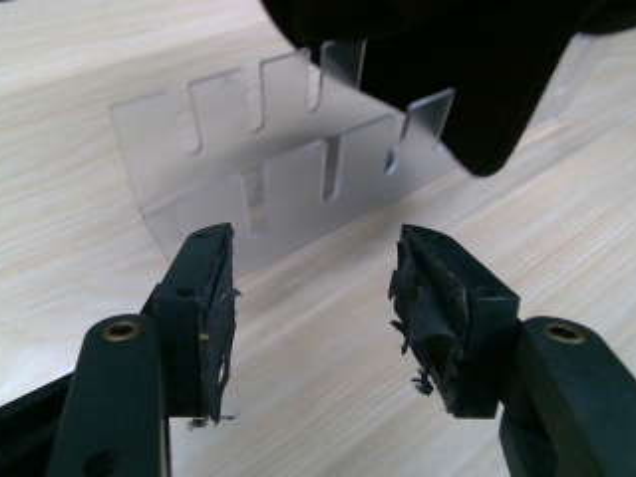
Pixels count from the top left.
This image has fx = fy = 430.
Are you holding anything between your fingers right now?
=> No, my fingers are open and there is nothing between them.
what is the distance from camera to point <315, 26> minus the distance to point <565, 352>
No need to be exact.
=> 13 centimeters, approximately.
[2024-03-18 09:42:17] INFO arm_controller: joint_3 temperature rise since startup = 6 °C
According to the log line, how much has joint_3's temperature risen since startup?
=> Joint_3's temperature has risen by 6 °C since startup.
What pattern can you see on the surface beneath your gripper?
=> Pale wood grain
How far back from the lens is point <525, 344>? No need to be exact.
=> I'd say 7 centimeters.
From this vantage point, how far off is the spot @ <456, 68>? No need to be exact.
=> Its depth is about 20 centimeters.
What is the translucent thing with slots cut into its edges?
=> It looks like a clear plastic rack or holder with rows of slots.
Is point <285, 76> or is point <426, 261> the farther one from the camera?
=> Point <285, 76>, it's more distant.
